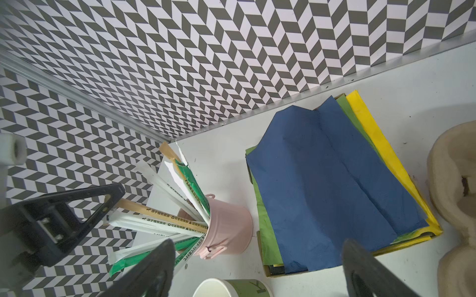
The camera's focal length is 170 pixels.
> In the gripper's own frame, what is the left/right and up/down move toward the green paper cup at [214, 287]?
left by 49 mm and down by 167 mm
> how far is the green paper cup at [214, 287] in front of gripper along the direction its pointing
65 mm
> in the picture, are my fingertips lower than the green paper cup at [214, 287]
no
